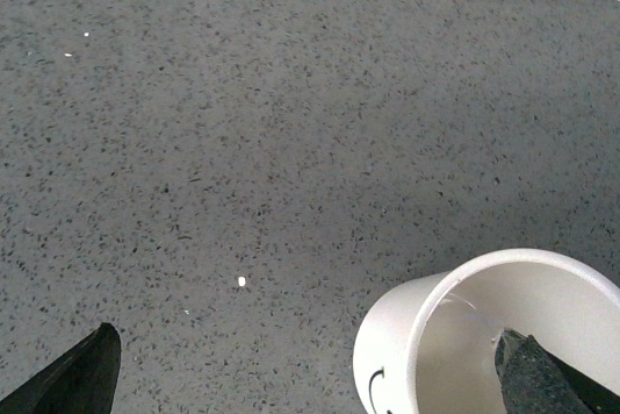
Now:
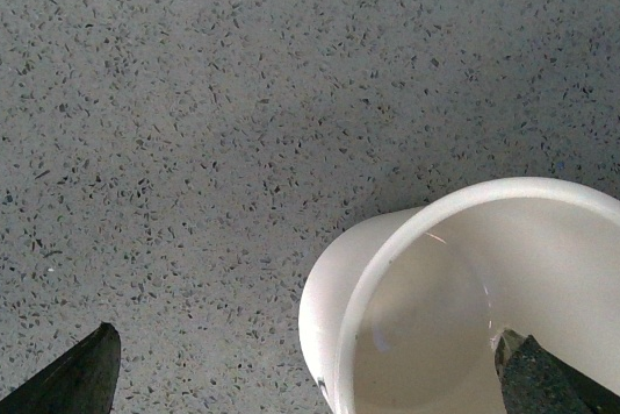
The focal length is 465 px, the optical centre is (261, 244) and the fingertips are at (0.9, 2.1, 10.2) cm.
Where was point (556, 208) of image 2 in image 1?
[562, 278]
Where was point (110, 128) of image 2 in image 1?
[252, 162]
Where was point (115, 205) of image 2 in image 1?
[240, 216]
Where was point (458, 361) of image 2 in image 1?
[474, 408]
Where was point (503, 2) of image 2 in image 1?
[556, 152]
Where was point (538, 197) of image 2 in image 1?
[552, 266]
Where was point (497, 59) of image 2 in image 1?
[544, 190]
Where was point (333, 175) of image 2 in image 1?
[405, 240]
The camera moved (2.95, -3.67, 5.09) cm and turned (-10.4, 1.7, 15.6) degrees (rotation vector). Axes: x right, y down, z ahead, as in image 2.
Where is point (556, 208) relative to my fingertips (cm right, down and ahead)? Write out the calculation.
In image 1: (562, 278)
Lens distortion: small
With the camera's turn undone = (562, 278) rotated by (10.4, -1.7, -15.6) degrees = (535, 114)
Parallax in y = 114 - 208 = -94 px
Pixels from centre = 114 - 244 = -130 px
Depth = (focal length * move down - pixels from centre * move ahead) / parallax = (465 * (-3.67) - (-130) * 5.09) / (-94) = (-1706.55 - (-661.7)) / (-94) = -1044.85 / (-94) = 11.1 cm
Right of the camera = (x - centre x) * depth / focal length = (556 - 261) * 11.1 / 465 = 7.0 cm
Down from the camera = (y - centre y) * depth / focal length = (208 - 244) * 11.1 / 465 = -0.9 cm
From the fingertips = (right, down, depth) - fingertips = (7.0, -0.9, 11.1) - (0.9, 2.1, 10.2) = (6.1, -3.0, 0.9) cm
Between the fingers? no
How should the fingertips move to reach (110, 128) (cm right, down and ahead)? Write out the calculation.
In image 1: (252, 162)
Lens distortion: small
With the camera's turn undone = (252, 162) rotated by (10.4, -1.7, -15.6) degrees = (203, 80)
Parallax in x = 203 - 110 = 93 px
Pixels from centre = 203 - 261 = -58 px
Depth = (focal length * move right - pixels from centre * move ahead) / parallax = (465 * 2.95 - (-58) * 5.09) / 93 = (1371.75 - (-295.22)) / 93 = 1666.97 / 93 = 17.9 cm
Right of the camera = (x - centre x) * depth / focal length = (110 - 261) * 17.9 / 465 = -5.8 cm
Down from the camera = (y - centre y) * depth / focal length = (128 - 244) * 17.9 / 465 = -4.5 cm
From the fingertips = (right, down, depth) - fingertips = (-5.8, -4.5, 17.9) - (0.9, 2.1, 10.2) = (-6.7, -6.6, 7.7) cm
Between the fingers? no
